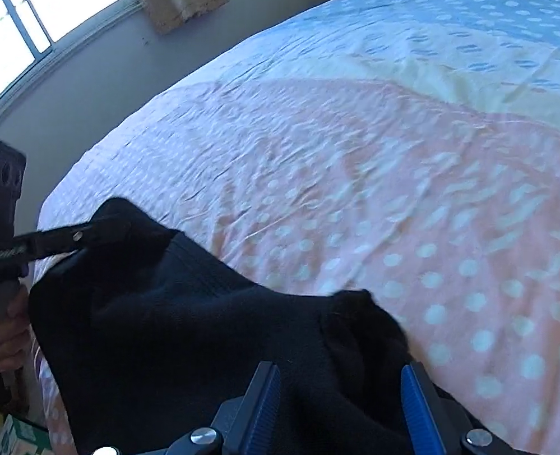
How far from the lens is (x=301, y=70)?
43.1cm

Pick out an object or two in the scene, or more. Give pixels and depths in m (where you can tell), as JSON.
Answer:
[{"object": "pants", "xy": [200, 320], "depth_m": 0.163}, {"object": "carton", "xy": [21, 449]}]

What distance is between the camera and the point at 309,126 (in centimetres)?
31.0

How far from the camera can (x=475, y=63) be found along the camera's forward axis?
0.298m

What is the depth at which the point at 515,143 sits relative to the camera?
0.193 m

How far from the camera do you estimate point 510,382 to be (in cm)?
9.6

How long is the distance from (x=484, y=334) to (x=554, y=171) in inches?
5.04

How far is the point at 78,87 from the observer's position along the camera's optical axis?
1241mm

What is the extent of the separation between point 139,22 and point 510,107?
61.90 inches

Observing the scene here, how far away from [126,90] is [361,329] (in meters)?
1.586

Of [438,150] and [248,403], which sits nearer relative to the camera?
[248,403]

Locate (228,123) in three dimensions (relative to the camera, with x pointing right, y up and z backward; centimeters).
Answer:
(-6.4, 12.6, -40.0)

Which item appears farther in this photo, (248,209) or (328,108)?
(328,108)

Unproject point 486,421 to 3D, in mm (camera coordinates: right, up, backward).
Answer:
(71, -67, -91)

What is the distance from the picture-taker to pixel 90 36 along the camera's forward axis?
3.881 ft

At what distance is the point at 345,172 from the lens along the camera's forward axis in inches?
9.51

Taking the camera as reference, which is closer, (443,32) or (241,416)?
(241,416)

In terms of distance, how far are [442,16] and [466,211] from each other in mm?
478
